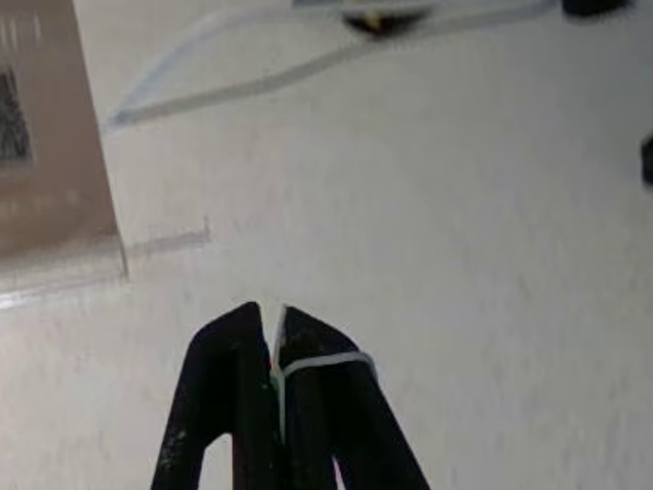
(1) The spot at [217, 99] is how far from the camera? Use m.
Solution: 0.567 m.
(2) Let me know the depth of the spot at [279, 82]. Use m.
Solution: 0.579 m.
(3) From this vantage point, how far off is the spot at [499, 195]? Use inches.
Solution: 19.7 in.
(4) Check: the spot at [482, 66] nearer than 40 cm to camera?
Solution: No.
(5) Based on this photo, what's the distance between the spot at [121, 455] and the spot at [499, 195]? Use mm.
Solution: 210 mm.
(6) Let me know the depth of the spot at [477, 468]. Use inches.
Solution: 15.0 in.
